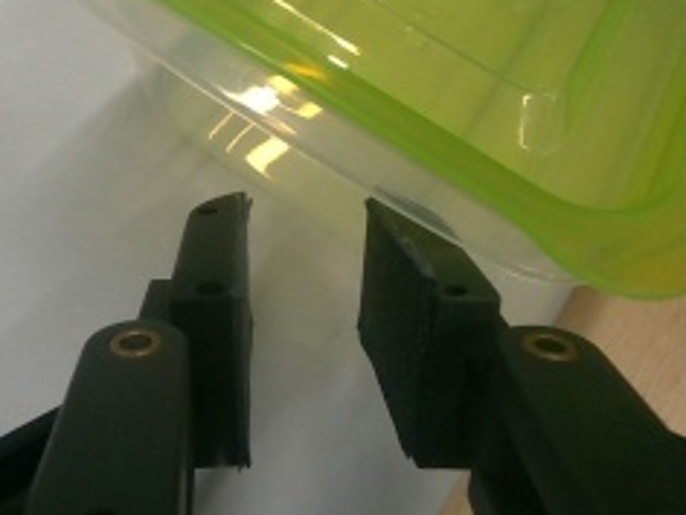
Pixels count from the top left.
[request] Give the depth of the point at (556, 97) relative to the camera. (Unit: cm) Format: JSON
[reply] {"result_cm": 17.7}
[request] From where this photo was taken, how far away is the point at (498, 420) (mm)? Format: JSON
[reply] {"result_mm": 77}
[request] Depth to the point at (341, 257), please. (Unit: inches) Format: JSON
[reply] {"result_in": 5.2}
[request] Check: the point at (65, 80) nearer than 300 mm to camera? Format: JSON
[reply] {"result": true}
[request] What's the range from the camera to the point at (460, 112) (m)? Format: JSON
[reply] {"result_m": 0.166}
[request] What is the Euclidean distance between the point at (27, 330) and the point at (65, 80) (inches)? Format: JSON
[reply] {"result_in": 2.3}
